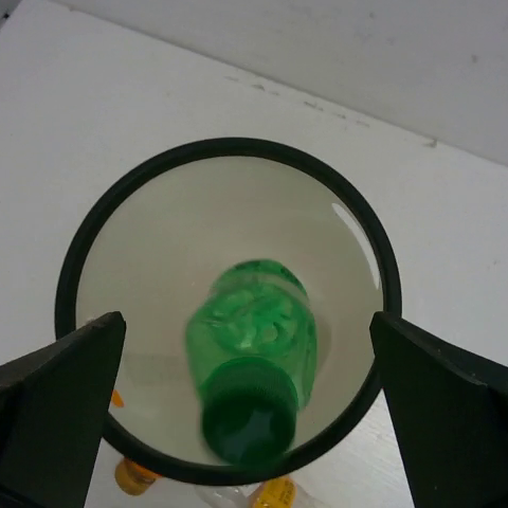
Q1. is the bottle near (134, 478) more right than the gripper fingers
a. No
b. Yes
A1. a. No

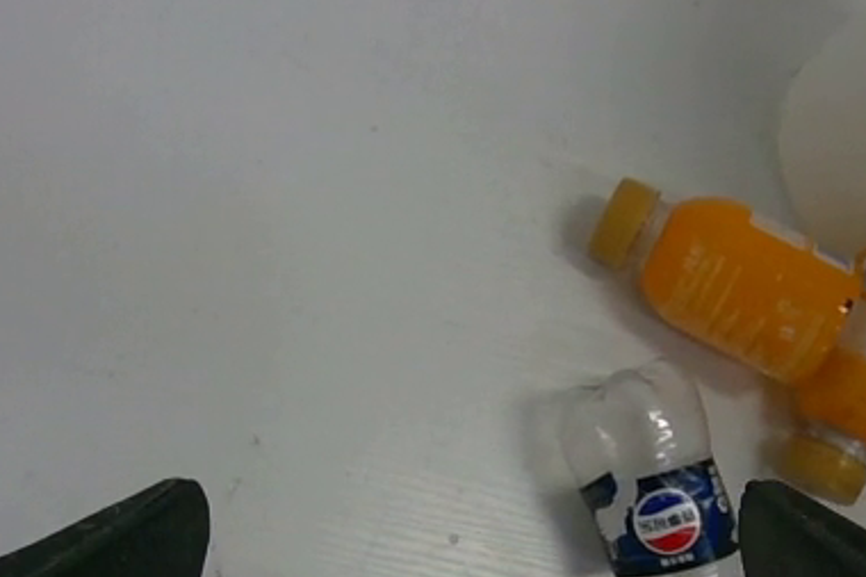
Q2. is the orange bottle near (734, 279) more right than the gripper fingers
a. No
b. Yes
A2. b. Yes

